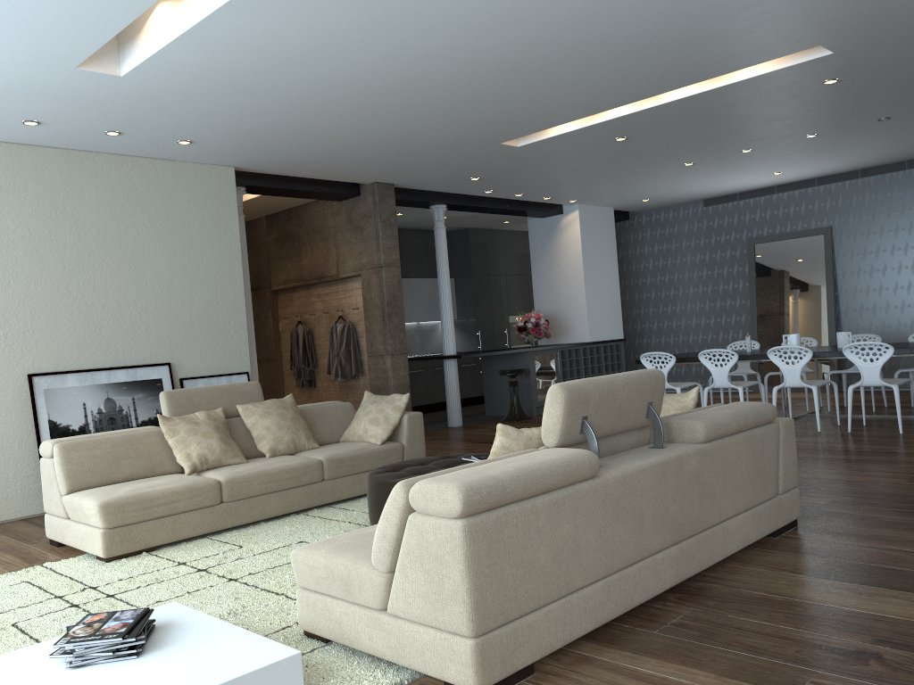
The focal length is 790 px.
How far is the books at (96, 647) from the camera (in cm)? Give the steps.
Edges: (50, 656), (155, 625)
Actual size ~ 37.9 cm
Apparent size = sqrt((155 - 50)**2 + (656 - 625)**2) = 109 px
Depth = focal length * actual size / apparent size = 790 * 37.9 / 109 = 274.7 cm
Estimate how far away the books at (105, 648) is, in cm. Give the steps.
Edges: (65, 665), (152, 631)
Actual size ~ 32.3 cm
Apparent size = sqrt((152 - 65)**2 + (665 - 631)**2) = 93 px
Depth = focal length * actual size / apparent size = 790 * 32.3 / 93 = 274.4 cm
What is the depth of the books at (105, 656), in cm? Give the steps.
Edges: (65, 661), (142, 648)
Actual size ~ 26.8 cm
Apparent size = sqrt((142 - 65)**2 + (661 - 648)**2) = 78 px
Depth = focal length * actual size / apparent size = 790 * 26.8 / 78 = 271.4 cm
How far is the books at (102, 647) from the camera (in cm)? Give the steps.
Edges: (61, 654), (153, 626)
Actual size ~ 33.3 cm
Apparent size = sqrt((153 - 61)**2 + (654 - 626)**2) = 96 px
Depth = focal length * actual size / apparent size = 790 * 33.3 / 96 = 274.0 cm
